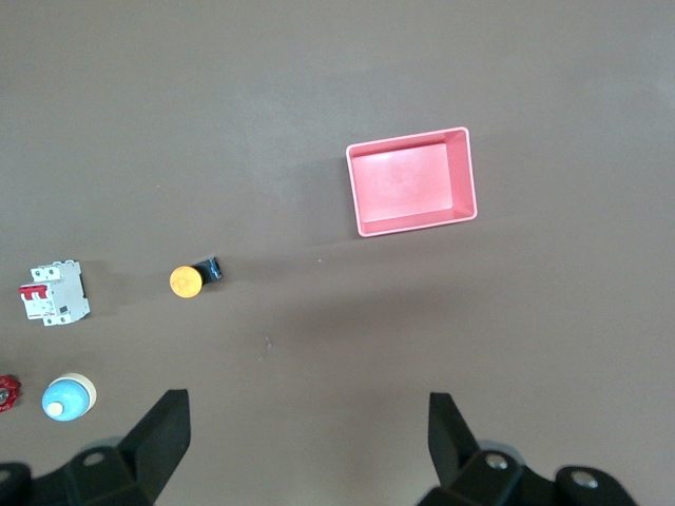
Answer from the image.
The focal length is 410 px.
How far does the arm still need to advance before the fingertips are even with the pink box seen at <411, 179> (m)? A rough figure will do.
0.40m
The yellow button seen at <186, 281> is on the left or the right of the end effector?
left
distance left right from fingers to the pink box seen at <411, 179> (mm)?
right 111mm
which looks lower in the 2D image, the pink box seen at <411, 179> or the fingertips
the fingertips
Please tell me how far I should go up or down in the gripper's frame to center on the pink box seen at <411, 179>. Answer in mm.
up 115mm
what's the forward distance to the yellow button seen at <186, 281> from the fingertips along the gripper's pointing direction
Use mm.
323mm
